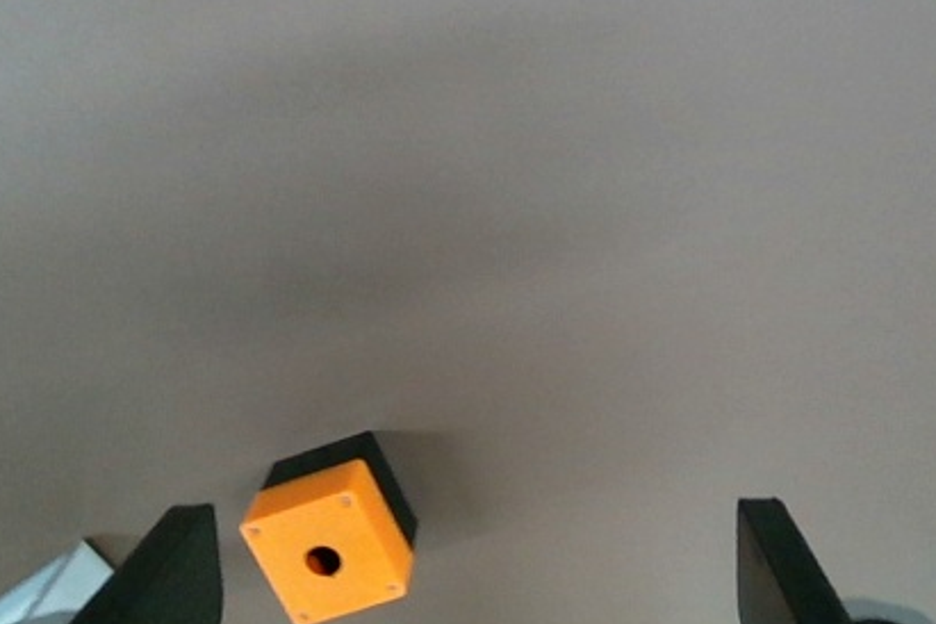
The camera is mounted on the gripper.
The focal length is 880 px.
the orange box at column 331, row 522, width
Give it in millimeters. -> Looks like 94 mm.
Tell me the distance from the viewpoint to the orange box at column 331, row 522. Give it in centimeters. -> Maybe 49.7 cm.
